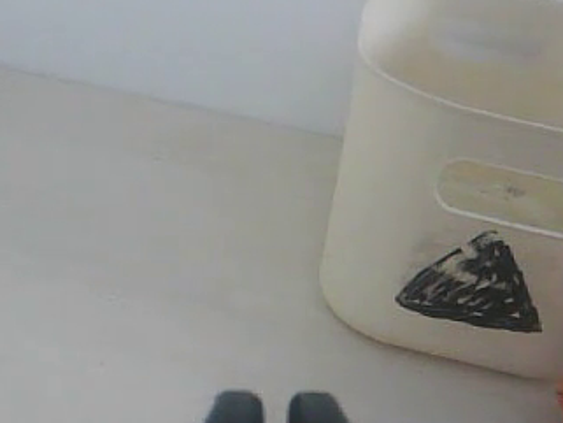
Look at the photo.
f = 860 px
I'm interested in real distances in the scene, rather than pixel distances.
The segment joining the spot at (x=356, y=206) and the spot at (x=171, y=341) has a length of 12 centimetres.
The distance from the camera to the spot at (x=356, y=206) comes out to 44 centimetres.
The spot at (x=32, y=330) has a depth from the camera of 43 centimetres.
